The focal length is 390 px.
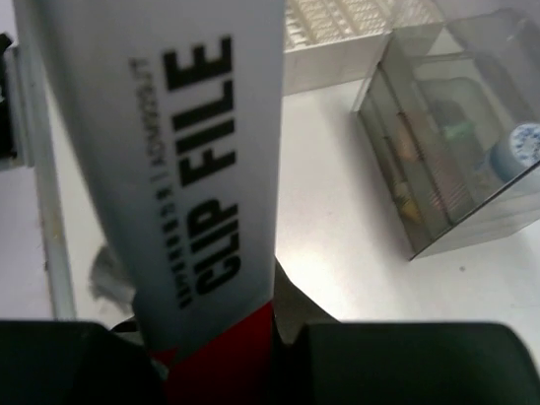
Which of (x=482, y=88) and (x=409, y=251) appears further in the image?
(x=409, y=251)

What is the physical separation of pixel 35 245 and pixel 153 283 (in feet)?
1.656

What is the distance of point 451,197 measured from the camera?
1.365 feet

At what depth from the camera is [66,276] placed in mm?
464

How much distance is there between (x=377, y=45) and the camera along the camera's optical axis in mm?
587

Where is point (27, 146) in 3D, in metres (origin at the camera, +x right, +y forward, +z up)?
(-0.345, 0.539, 0.080)

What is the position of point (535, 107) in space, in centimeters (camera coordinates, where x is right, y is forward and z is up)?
(21.1, 30.9, 7.5)

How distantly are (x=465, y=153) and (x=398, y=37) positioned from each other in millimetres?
163

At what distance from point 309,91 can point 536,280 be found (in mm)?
420

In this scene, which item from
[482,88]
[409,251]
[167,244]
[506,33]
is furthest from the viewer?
[409,251]

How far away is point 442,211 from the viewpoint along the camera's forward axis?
0.434m

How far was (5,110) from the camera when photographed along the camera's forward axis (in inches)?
21.94

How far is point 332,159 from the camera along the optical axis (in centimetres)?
57.1

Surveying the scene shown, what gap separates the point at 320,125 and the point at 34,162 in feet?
1.363

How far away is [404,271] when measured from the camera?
502 mm

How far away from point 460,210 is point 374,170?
0.580 ft

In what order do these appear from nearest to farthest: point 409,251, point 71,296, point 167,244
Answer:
point 167,244 → point 71,296 → point 409,251

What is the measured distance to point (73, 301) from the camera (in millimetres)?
452

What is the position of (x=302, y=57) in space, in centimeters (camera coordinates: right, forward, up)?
(4.5, 55.5, 20.6)

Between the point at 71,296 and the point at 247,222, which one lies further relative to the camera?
the point at 71,296

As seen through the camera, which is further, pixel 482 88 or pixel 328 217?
pixel 328 217

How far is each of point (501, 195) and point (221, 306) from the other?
371mm

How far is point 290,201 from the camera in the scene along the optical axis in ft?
1.750
